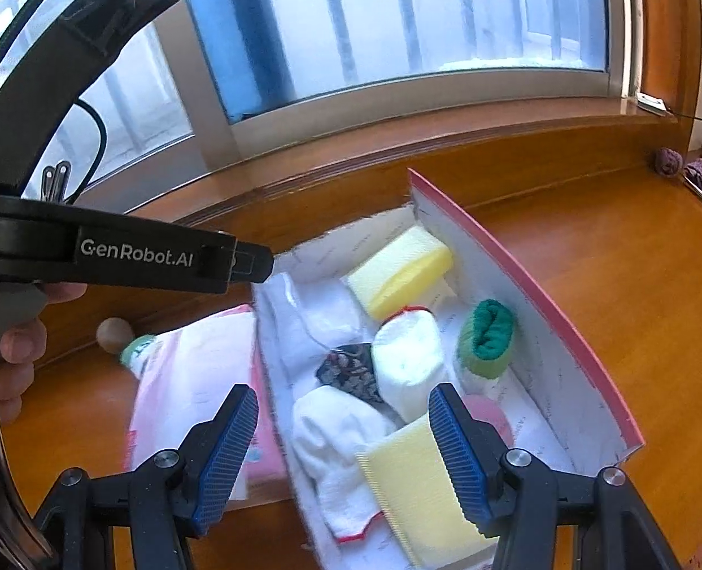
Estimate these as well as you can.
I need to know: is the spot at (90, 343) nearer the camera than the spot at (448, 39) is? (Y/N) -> Y
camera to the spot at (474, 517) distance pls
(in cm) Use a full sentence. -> Seen from the camera, the spot at (474, 517) lies at a depth of 6.8 centimetres.
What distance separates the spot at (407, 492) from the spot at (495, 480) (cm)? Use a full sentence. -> Going straight from the spot at (407, 492) to the spot at (495, 480) covers 11.9 centimetres.
